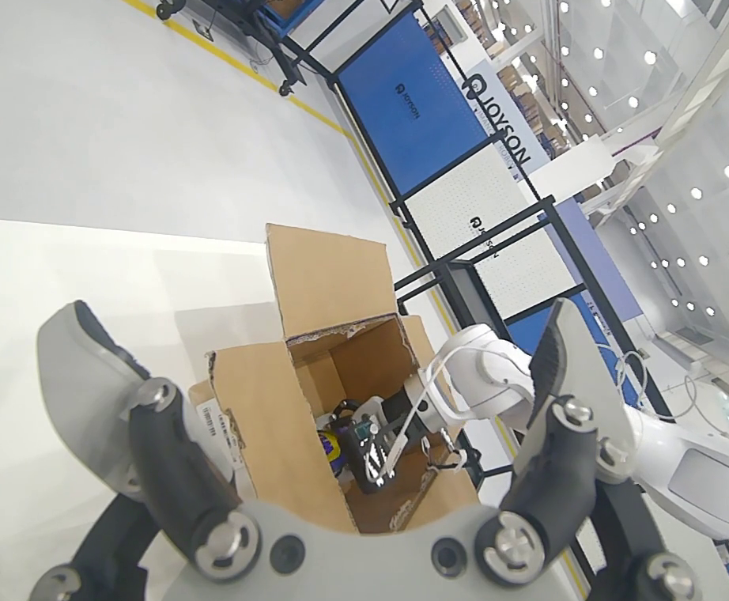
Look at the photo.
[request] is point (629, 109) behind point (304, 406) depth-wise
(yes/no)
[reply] yes
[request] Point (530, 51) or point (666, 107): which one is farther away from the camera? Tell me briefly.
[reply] The more distant is point (530, 51).
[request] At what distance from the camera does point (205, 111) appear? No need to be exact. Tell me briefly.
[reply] It's about 6 feet away.
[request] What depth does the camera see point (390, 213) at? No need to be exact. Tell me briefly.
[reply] Approximately 11 feet.
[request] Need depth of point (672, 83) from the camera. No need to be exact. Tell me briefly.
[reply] That's 13 feet.
